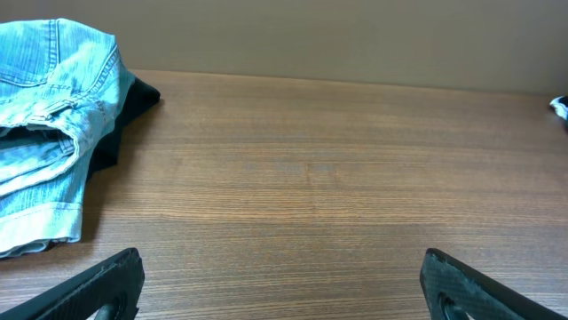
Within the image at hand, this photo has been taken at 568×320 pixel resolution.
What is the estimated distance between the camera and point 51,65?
0.349 m

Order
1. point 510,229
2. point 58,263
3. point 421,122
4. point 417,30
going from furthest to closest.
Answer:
point 417,30
point 421,122
point 510,229
point 58,263

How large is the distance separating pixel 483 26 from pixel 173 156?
24.49 inches

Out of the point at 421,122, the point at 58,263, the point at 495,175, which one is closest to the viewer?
the point at 58,263

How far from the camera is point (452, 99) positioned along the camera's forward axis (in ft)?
1.973

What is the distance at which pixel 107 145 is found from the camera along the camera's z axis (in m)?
0.343

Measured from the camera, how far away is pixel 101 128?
32.2cm

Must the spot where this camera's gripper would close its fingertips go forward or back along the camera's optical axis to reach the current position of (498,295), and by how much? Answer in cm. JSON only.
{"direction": "back", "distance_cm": 3.2}

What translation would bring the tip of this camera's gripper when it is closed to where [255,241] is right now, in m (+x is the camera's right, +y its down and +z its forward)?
(-0.029, 0.046, 0.191)

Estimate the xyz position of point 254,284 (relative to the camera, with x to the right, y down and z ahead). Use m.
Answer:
(-0.027, 0.109, 0.251)

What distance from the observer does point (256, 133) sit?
43.1cm

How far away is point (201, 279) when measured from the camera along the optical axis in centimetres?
25.0

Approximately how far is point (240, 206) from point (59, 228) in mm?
162

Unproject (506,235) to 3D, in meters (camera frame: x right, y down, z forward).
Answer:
(0.251, 0.084, 0.323)

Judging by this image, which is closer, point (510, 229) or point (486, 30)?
point (510, 229)

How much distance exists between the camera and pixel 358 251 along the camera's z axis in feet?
0.946

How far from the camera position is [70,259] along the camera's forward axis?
25.3 centimetres

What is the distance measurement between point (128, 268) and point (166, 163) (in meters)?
0.296

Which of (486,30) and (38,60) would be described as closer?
(38,60)

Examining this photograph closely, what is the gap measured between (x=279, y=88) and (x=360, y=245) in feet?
1.181

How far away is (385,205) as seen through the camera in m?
0.342

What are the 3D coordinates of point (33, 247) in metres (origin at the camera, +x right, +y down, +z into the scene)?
(-0.221, 0.076, 0.250)

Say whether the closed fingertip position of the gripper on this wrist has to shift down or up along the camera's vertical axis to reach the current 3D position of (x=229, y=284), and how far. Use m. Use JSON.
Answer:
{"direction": "down", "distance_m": 0.074}

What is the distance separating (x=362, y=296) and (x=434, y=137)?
325mm

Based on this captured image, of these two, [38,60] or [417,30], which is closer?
[38,60]

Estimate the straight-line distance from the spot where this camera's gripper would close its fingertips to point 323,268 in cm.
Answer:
19.2

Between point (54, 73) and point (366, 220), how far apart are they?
1.305 ft
